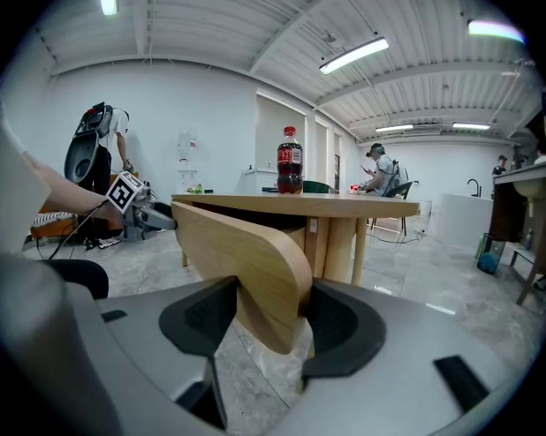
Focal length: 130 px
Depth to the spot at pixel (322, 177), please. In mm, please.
3780
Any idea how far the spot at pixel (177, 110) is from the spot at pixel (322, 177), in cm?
378.6
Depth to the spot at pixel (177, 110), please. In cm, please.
138.6
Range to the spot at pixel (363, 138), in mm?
4383
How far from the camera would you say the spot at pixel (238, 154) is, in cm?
208.8
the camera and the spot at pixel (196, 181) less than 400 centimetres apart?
Yes.
